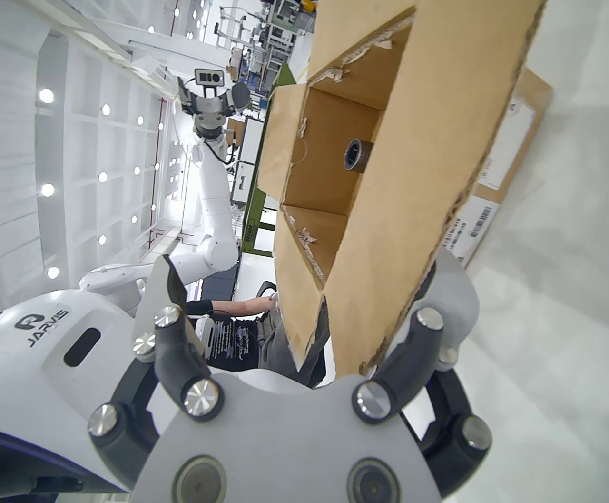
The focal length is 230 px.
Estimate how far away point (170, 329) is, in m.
0.075
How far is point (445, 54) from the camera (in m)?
0.110
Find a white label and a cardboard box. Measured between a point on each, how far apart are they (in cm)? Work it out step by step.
White label: pixel (512, 131), depth ≈ 18.2 cm
Cardboard box: pixel (430, 156), depth ≈ 11.7 cm
Difference across the image ≈ 13.3 cm
Depth difference = 18.2 - 11.7 = 6.5 cm
Straight-line distance = sqrt(difference across the image^2 + depth difference^2) = sqrt(13.3^2 + 6.5^2) = 14.8 cm
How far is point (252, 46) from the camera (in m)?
4.862
